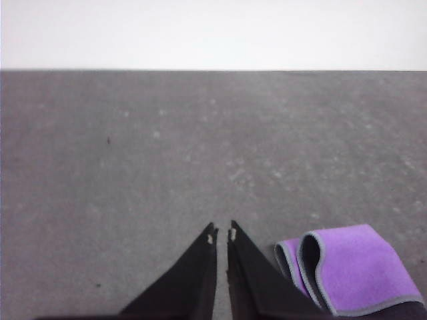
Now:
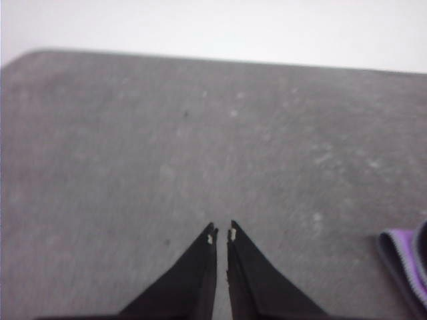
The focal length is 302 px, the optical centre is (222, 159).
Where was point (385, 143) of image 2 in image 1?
[289, 151]
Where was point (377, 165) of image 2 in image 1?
[280, 174]
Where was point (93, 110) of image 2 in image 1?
[10, 148]
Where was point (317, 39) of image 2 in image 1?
[231, 46]
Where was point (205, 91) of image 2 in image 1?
[126, 111]
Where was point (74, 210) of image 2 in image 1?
[5, 266]
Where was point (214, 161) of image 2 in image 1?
[139, 192]
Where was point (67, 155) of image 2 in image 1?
out of view
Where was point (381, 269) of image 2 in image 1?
hidden
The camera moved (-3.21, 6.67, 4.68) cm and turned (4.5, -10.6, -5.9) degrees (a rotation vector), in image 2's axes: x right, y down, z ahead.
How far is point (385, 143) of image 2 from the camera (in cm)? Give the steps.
Match in image 1: (289, 151)
Lens distortion: small
With the camera's turn undone = (289, 151) rotated by (-4.5, 10.6, 5.9) degrees = (350, 185)
Disparity in y = 185 − 143 = 42 px
Pixels from centre = 185 − 159 = 26 px
Depth = (focal length × move down − pixels from centre × move ahead) ÷ disparity = (302 × 6.67 − 26 × 4.68) ÷ 42 = (2014.34 − 121.68) ÷ 42 = 1892.66 ÷ 42 = 45.1 cm
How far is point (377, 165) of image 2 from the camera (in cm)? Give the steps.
Match in image 1: (280, 174)
Lens distortion: small
With the camera's turn undone = (280, 174) rotated by (-4.5, 10.6, 5.9) degrees = (338, 209)
Disparity in y = 209 − 165 = 44 px
Pixels from centre = 209 − 159 = 50 px
Depth = (focal length × move down − pixels from centre × move ahead) ÷ disparity = (302 × 6.67 − 50 × 4.68) ÷ 44 = (2014.34 − 234) ÷ 44 = 1780.34 ÷ 44 = 40.5 cm
